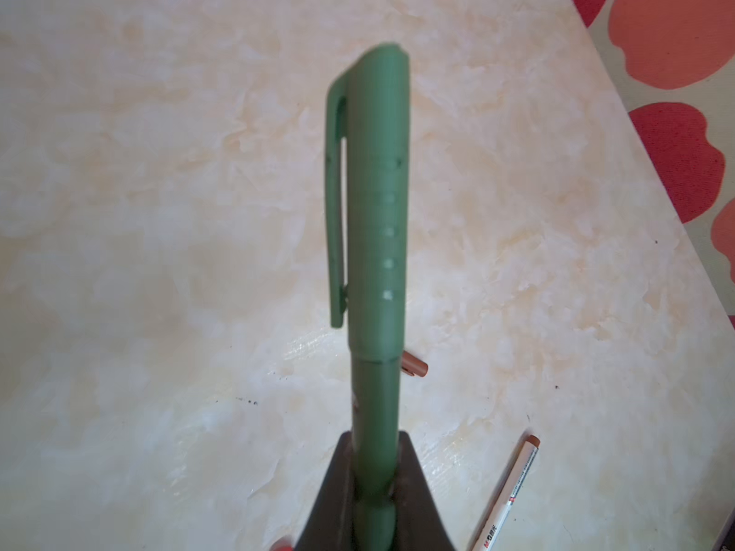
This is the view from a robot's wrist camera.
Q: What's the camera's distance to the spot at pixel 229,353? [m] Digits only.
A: 0.211
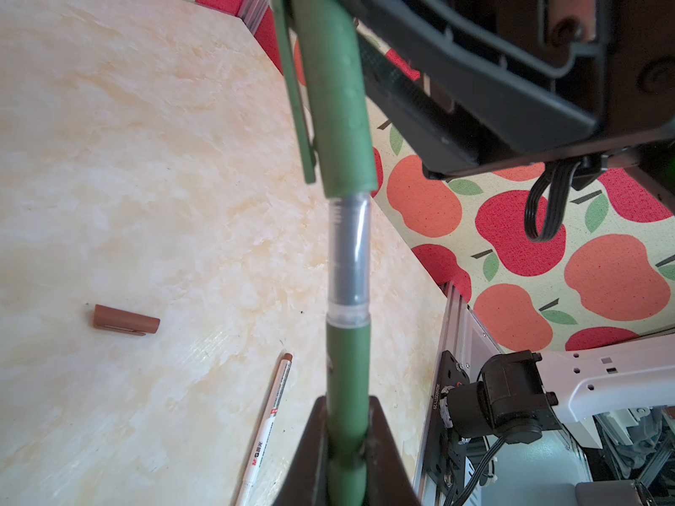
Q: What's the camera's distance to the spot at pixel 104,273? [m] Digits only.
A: 0.228
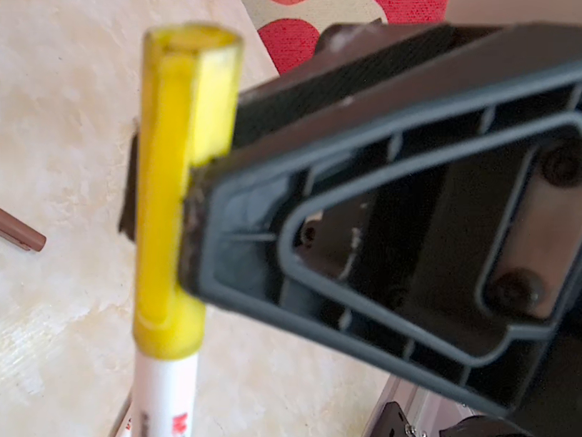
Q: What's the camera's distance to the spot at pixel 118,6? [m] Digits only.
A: 0.460
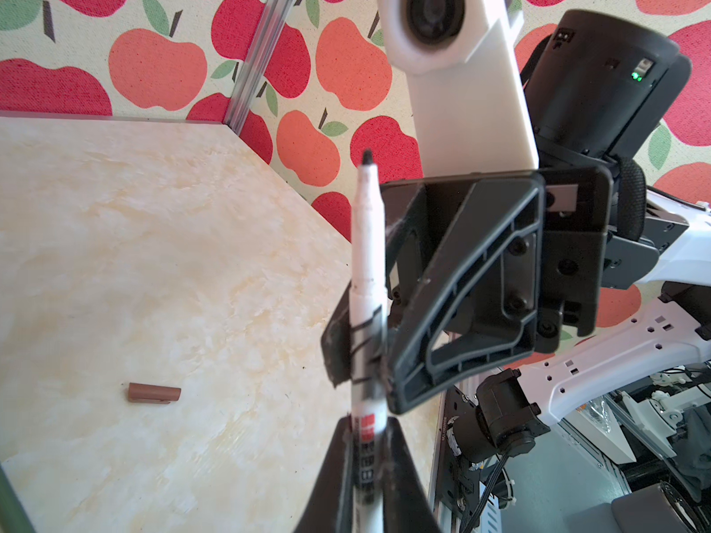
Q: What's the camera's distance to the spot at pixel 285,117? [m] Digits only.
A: 0.734
